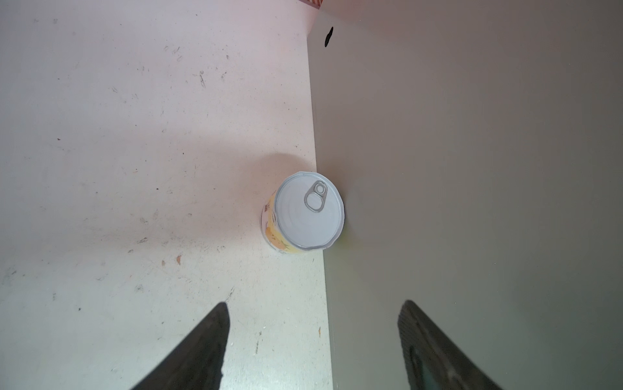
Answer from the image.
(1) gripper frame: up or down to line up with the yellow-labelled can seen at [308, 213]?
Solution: Down
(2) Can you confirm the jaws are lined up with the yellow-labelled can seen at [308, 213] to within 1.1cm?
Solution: No
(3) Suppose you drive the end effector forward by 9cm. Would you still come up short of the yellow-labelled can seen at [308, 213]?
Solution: Yes
